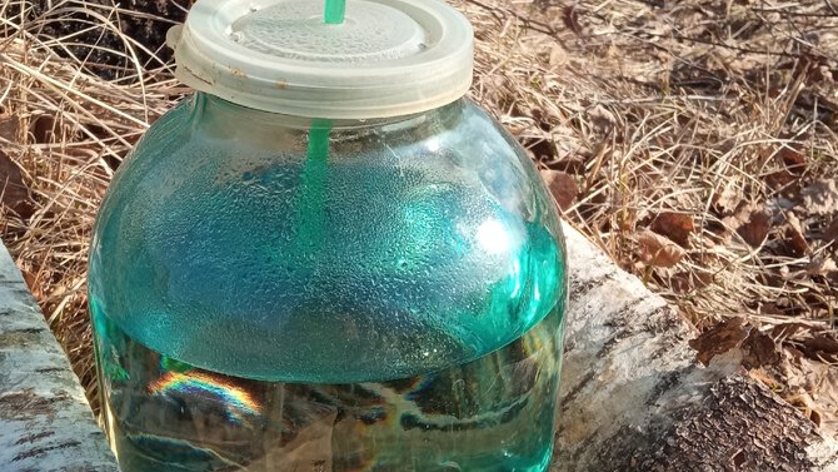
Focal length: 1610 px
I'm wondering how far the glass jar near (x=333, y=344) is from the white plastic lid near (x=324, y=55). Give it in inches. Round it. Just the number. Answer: 4
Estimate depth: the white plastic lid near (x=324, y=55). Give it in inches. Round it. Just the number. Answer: 19
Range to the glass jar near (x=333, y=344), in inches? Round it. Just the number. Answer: 20
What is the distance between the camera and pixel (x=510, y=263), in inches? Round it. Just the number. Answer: 21
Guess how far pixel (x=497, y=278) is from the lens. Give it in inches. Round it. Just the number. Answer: 21
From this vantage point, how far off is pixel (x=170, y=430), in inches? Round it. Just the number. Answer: 21
